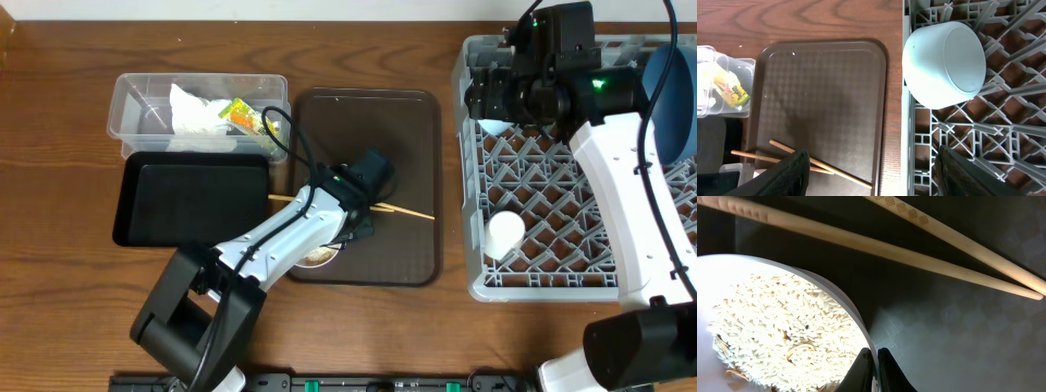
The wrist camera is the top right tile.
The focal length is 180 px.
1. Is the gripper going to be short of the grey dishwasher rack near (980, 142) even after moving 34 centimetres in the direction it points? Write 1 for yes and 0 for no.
0
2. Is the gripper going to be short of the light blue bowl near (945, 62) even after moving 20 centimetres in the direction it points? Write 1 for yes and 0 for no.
0
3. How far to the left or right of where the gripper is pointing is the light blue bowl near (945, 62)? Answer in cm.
The TCP must translate sideways to align with the light blue bowl near (945, 62), by 8.4 centimetres to the right.
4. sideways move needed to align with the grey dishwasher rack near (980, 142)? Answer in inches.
Centering the tool tip on the grey dishwasher rack near (980, 142) calls for a sideways translation of 6.7 inches to the right.
